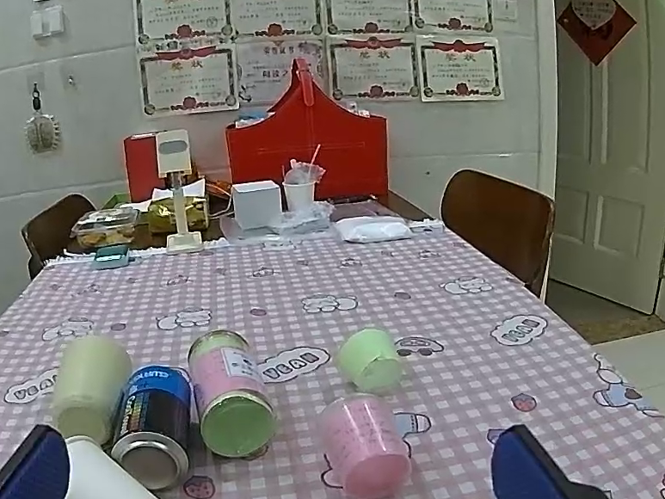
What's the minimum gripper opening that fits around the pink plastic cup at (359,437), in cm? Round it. 6
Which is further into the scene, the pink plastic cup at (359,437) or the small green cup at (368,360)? small green cup
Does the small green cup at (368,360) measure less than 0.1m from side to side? yes
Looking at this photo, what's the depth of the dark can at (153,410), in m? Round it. 0.43
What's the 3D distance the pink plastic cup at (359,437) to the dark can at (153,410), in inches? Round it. 7
